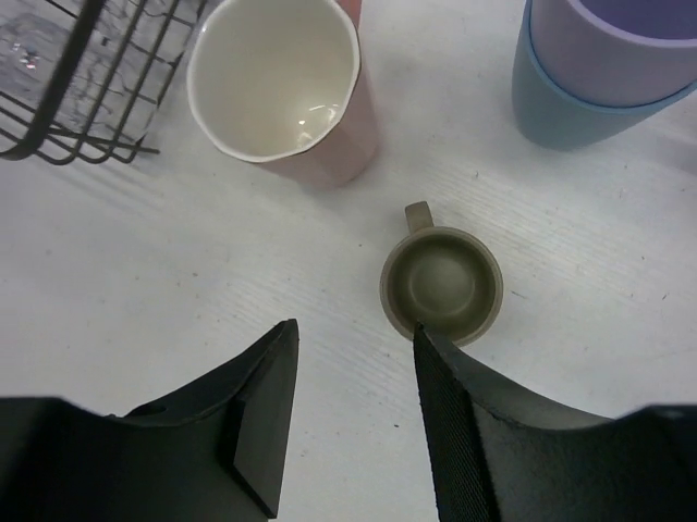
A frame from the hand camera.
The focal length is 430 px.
| front-most of the point at x=210, y=414, the point at x=251, y=46 | The point at x=210, y=414 |
| range the point at x=589, y=243 to the point at x=210, y=414 | 0.259 m |
| range the point at x=248, y=187 to the point at x=240, y=115 | 0.091 m |
| the point at x=240, y=115 depth | 0.218 m |
| the point at x=323, y=456 depth value | 0.297 m |
| more remote of the point at x=589, y=243 and the point at x=248, y=187 | The point at x=248, y=187 |
| distance from camera to the point at x=451, y=141 | 0.277 m |
| real distance the point at x=451, y=141 to the point at x=251, y=46 | 0.135 m |
